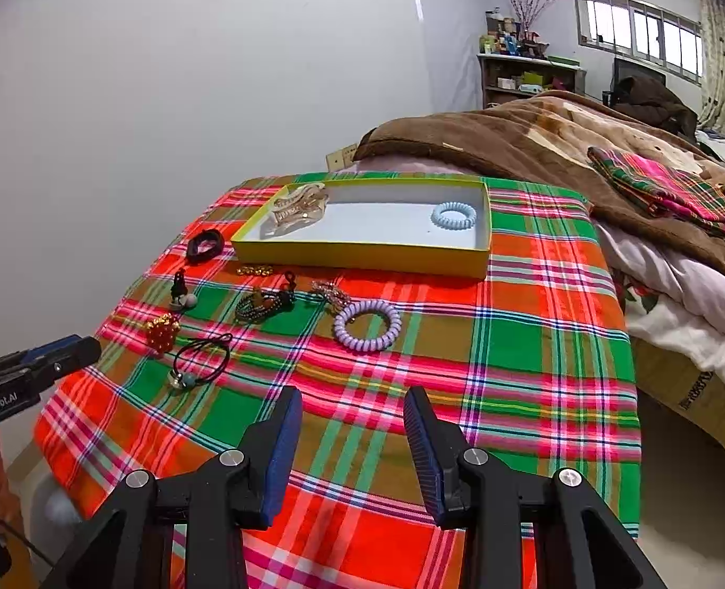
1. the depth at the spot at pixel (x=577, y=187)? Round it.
~50 centimetres
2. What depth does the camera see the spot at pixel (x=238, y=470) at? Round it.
~7 centimetres
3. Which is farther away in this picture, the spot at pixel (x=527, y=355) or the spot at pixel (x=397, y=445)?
The spot at pixel (x=527, y=355)
